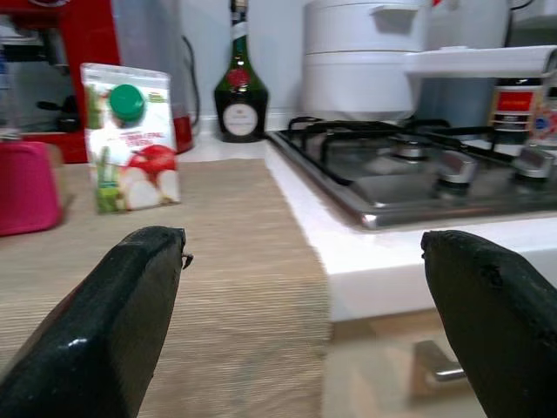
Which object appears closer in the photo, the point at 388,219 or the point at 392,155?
the point at 388,219

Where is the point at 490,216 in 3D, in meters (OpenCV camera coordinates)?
(0.170, 0.007, 0.275)

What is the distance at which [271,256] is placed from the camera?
0.709 ft

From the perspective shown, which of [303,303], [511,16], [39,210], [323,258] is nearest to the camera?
[303,303]

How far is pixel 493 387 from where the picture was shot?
0.071 m

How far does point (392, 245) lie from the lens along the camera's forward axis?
235 millimetres

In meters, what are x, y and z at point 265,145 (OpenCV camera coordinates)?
(-0.016, -0.102, 0.586)

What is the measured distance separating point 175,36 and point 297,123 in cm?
23.4

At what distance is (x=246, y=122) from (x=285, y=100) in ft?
0.437

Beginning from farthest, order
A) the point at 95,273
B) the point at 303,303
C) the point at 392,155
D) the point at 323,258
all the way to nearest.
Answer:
the point at 392,155 > the point at 323,258 > the point at 303,303 > the point at 95,273

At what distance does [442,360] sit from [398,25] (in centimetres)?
41.9

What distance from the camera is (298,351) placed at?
0.660 ft

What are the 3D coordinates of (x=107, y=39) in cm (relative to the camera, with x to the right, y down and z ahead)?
(-21.0, -21.0, 43.7)

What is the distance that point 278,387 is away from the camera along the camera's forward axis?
0.675 feet

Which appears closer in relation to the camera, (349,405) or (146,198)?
(349,405)

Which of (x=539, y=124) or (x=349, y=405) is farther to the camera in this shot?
(x=539, y=124)

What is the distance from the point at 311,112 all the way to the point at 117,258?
51.7 cm

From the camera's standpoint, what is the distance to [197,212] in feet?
0.946

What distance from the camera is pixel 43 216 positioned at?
0.841 feet

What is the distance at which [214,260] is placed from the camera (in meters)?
0.212

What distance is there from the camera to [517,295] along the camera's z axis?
0.064 meters

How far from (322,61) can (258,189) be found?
27.2 centimetres

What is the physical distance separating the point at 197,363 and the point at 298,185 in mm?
213
